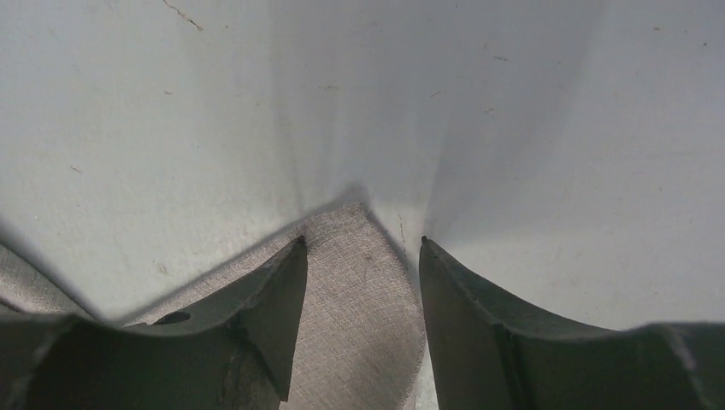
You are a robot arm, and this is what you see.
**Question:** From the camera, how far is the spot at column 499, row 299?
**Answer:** 88 millimeters

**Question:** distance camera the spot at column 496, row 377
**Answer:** 65 millimeters

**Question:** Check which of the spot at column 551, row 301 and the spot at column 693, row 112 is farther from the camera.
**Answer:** the spot at column 551, row 301

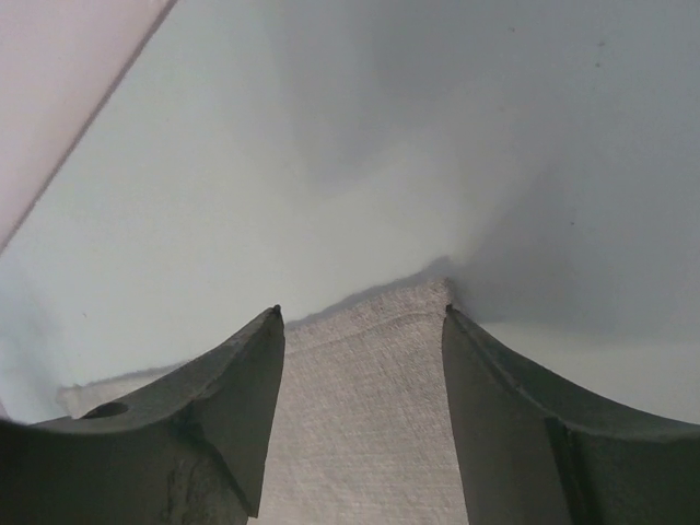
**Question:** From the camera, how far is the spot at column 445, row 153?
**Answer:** 136 millimeters

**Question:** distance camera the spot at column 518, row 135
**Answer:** 121 millimeters

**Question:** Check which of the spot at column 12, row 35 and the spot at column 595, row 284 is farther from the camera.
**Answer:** the spot at column 12, row 35

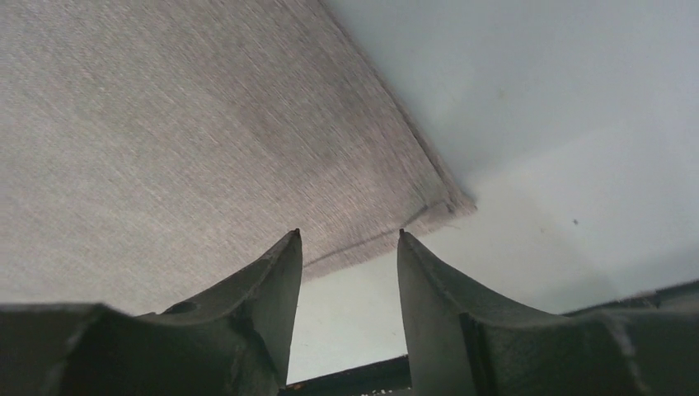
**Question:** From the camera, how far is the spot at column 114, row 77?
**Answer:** 160 millimeters

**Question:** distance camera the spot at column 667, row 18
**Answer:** 102 millimeters

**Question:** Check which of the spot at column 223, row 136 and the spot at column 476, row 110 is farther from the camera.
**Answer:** the spot at column 223, row 136

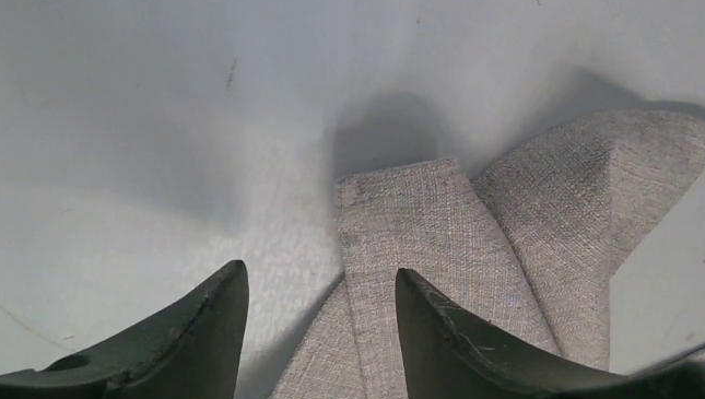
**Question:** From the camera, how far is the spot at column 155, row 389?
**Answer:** 68 millimeters

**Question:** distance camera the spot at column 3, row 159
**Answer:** 125 millimeters

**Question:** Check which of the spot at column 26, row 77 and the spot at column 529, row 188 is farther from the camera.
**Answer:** the spot at column 529, row 188

